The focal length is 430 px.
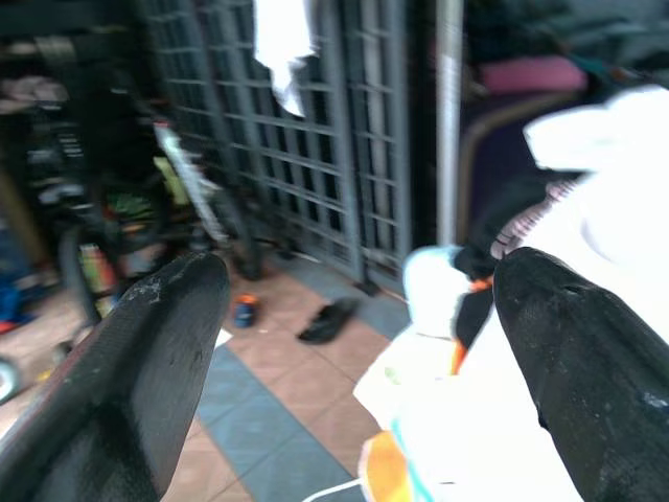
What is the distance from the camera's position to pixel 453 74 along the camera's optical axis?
3.613 ft

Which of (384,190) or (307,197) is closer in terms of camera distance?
(384,190)

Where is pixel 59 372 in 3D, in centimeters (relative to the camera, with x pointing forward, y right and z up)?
(6.0, -4.0, -1.8)

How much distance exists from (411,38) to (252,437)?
3.384 feet

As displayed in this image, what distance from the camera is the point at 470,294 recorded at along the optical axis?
338 millimetres

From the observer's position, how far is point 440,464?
253 millimetres

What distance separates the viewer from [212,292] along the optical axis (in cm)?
9.0

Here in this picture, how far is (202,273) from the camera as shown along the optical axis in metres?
0.086

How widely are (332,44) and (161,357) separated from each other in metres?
1.203

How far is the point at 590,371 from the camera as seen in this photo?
0.068 m

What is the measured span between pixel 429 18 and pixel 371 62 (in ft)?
0.568

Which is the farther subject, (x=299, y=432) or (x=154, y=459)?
(x=299, y=432)

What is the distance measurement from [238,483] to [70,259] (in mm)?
718

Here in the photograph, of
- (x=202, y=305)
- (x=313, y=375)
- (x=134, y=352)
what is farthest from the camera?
(x=313, y=375)

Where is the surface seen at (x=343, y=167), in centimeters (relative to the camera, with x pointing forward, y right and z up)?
(129.4, 0.6, 24.5)

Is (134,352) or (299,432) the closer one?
(134,352)

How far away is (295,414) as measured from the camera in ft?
3.444

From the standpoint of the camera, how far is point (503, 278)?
100 mm

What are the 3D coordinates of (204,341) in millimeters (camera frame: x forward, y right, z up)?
(87, -28, -19)

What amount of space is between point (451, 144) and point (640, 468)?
47.11 inches

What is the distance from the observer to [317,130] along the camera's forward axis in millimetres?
1338

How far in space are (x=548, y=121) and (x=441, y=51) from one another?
868 millimetres

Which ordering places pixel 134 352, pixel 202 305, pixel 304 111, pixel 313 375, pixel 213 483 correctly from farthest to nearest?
1. pixel 304 111
2. pixel 313 375
3. pixel 213 483
4. pixel 202 305
5. pixel 134 352
